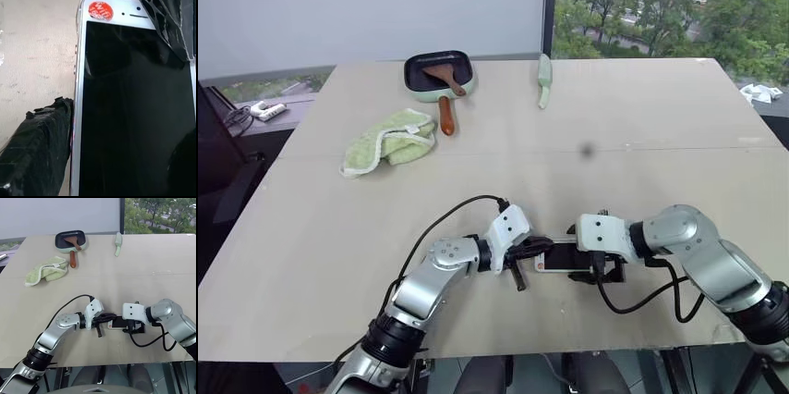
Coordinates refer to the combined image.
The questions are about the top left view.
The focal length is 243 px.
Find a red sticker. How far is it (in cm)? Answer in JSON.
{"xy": [100, 9], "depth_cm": 11.8}
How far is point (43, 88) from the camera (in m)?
0.11
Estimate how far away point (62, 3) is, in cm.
11.9
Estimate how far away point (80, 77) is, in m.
0.10
